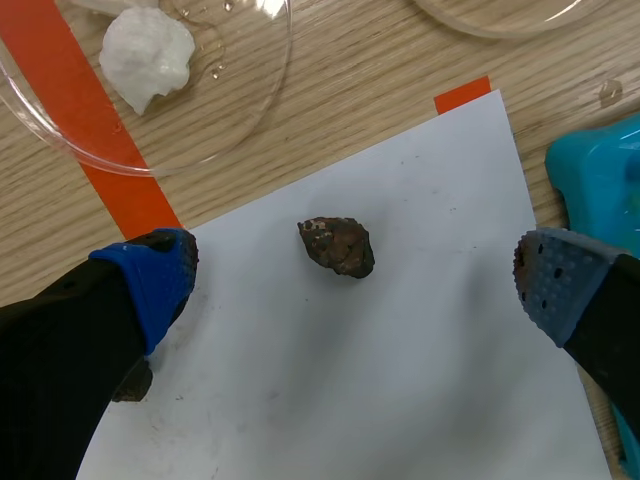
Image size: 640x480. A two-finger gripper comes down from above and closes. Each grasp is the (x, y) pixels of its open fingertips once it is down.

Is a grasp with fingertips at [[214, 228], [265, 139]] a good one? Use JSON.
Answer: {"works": false, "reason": "misses"}

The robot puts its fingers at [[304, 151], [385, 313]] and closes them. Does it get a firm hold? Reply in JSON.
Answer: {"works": true}

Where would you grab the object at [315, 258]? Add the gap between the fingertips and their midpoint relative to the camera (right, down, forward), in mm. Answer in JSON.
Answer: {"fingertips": [[314, 284], [362, 185]], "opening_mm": 39, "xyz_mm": [5, -4, 137]}

